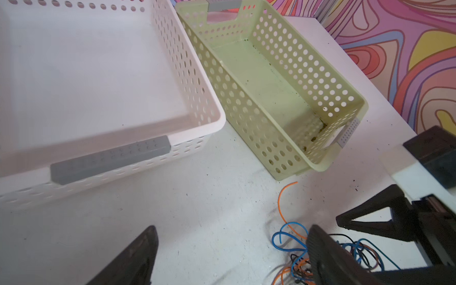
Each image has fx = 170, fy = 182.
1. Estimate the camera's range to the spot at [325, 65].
approximately 32 centimetres
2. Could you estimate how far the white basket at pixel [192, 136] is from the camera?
approximately 16 centimetres
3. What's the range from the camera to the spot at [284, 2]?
approximately 54 centimetres
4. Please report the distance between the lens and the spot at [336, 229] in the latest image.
approximately 26 centimetres
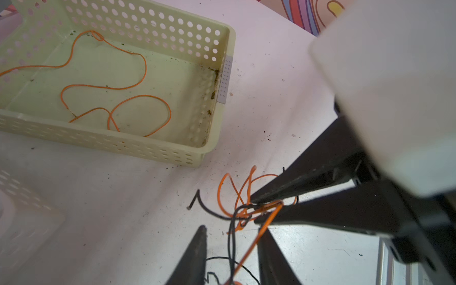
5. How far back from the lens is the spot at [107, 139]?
approximately 19 centimetres
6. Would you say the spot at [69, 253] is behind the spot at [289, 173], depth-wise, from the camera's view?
yep
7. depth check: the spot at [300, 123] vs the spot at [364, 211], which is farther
the spot at [300, 123]
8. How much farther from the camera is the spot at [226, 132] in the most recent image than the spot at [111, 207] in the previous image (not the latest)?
10 centimetres
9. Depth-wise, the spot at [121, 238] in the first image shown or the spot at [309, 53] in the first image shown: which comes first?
the spot at [121, 238] in the first image shown
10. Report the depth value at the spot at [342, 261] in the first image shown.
approximately 7 centimetres
